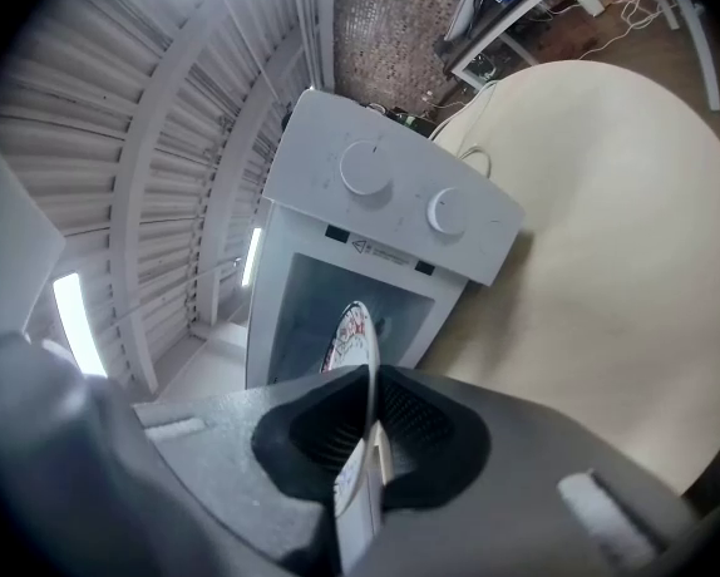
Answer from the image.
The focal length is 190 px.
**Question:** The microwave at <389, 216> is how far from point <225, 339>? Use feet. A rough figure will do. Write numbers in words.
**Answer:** twelve feet

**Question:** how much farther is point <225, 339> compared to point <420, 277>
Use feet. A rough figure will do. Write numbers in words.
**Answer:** nine feet

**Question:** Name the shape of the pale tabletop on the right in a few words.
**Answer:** Round, like a disc

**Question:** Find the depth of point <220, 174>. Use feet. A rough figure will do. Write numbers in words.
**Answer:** seven feet

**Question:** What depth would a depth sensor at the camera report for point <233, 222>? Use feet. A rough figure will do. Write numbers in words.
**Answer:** ten feet

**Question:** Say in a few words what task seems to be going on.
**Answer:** Handling a plate at a microwave

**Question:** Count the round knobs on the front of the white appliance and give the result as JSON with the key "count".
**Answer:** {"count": 2}

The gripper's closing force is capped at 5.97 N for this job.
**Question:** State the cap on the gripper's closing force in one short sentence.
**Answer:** The gripper's closing force is capped at 5.97 N.

